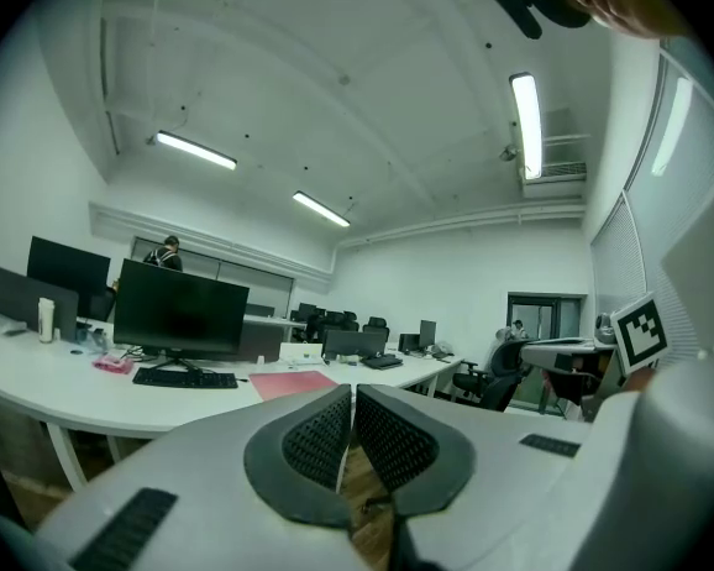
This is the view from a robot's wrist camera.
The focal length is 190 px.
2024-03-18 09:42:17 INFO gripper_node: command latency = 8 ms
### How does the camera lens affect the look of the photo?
Wide-angle fisheye distortion, with dark corners

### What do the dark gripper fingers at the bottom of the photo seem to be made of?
They seem to be made of dark plastic or rubber with a textured inner surface.

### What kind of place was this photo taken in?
It was taken in an office with white walls, desks and computers.

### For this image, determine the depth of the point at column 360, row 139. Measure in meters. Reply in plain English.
Depth: 2.205 metres.

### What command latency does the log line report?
The log line reports a command latency of 8 ms.

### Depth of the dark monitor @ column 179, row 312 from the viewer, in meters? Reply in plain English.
Maybe 0.633 metres.

